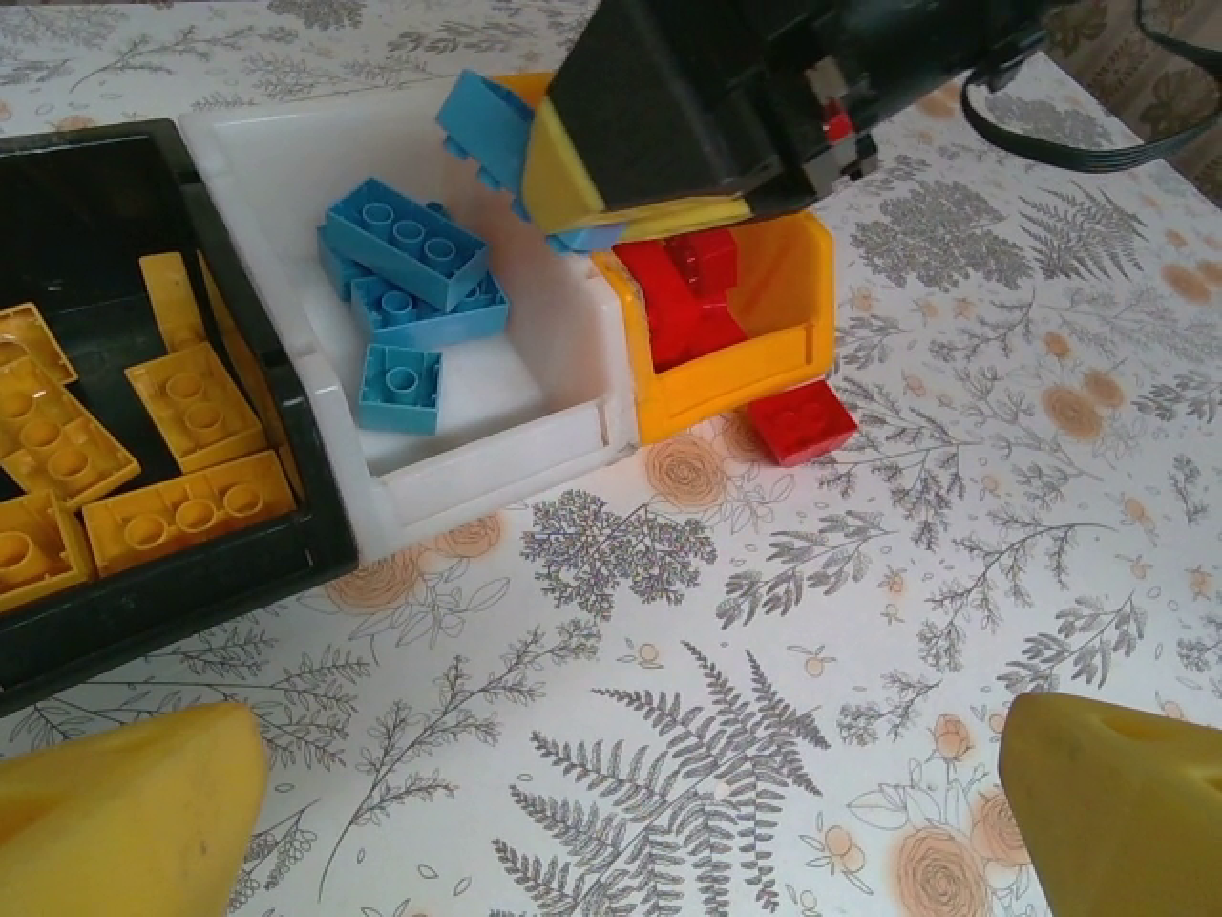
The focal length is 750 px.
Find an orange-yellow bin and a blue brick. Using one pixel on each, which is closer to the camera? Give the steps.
Orange-yellow bin: at (783, 300), depth ≈ 37.0 cm
Blue brick: at (401, 386), depth ≈ 31.6 cm
Comparison: 31.6 < 37.0
Answer: blue brick
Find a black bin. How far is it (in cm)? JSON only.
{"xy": [100, 199], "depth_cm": 28.1}
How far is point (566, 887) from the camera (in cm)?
25.0
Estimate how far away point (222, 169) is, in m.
0.274
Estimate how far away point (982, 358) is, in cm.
45.0
